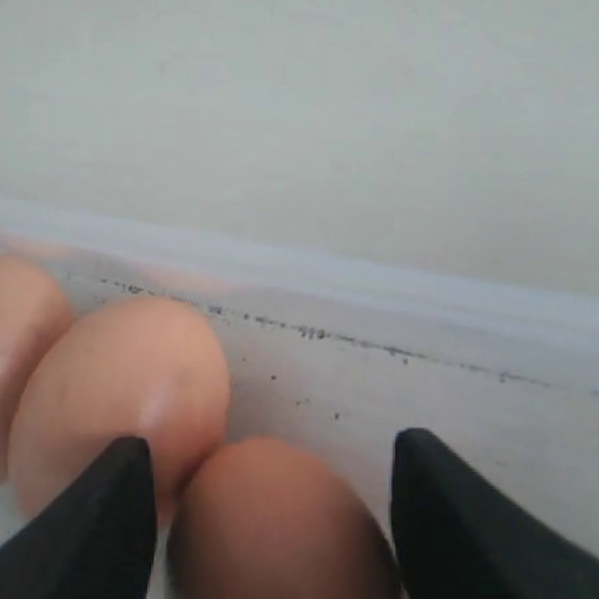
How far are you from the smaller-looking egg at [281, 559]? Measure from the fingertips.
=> 19 millimetres
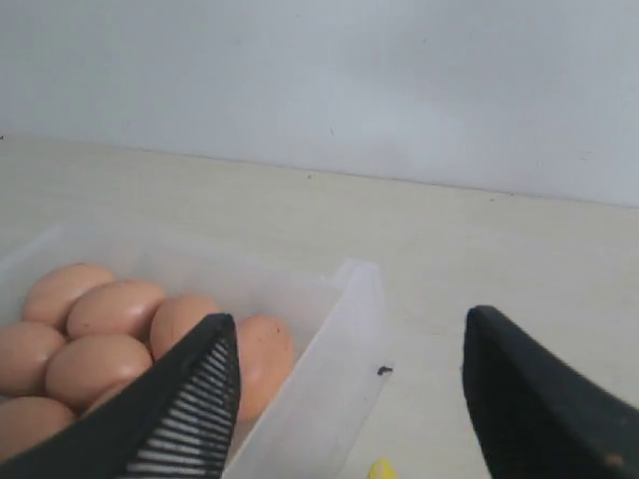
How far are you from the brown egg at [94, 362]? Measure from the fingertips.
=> 213 millimetres
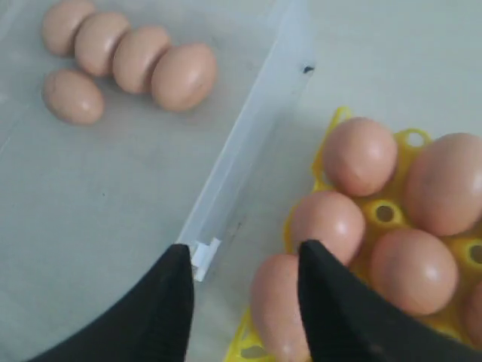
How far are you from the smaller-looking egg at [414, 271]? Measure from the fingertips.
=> 99 millimetres
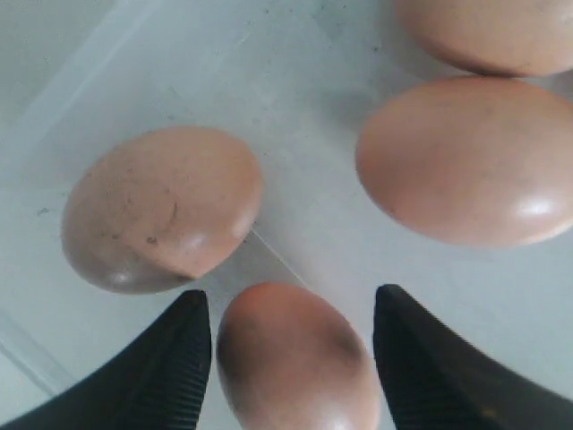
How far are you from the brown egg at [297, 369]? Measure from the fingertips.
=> 15 millimetres
